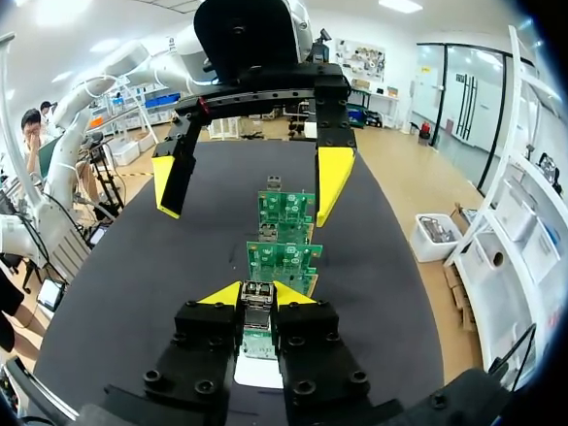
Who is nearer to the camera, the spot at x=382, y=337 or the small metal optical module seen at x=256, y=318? The small metal optical module seen at x=256, y=318.
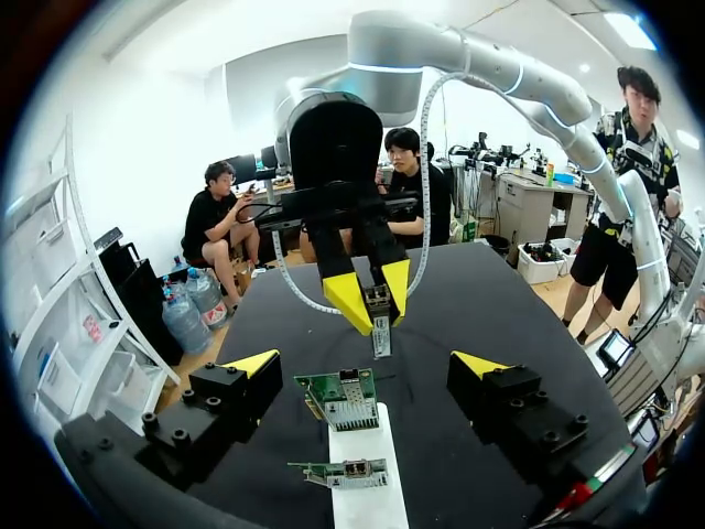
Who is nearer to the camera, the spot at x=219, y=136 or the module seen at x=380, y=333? The module seen at x=380, y=333.
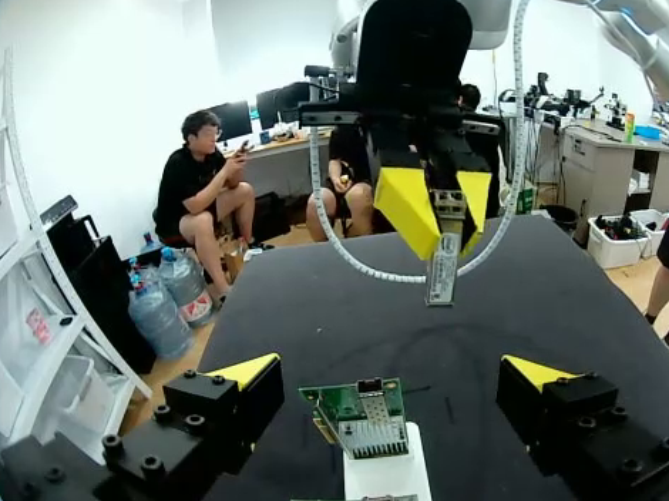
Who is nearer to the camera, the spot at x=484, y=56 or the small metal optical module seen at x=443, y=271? The small metal optical module seen at x=443, y=271.
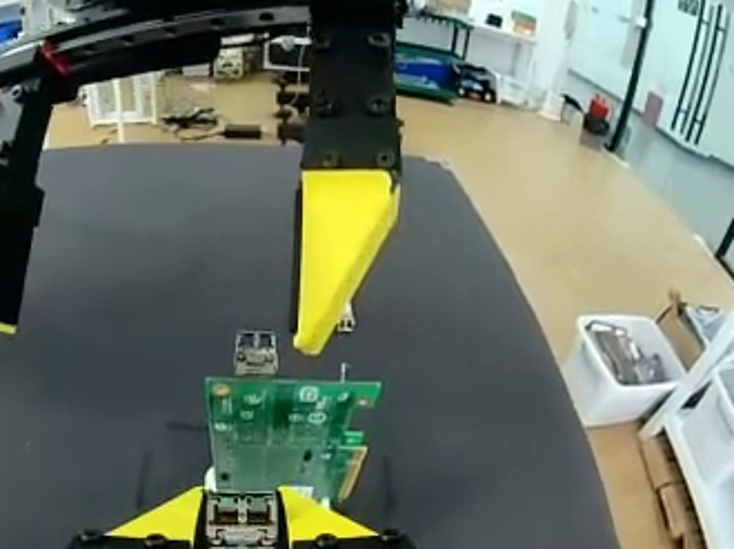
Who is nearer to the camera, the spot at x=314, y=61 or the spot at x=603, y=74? The spot at x=314, y=61.
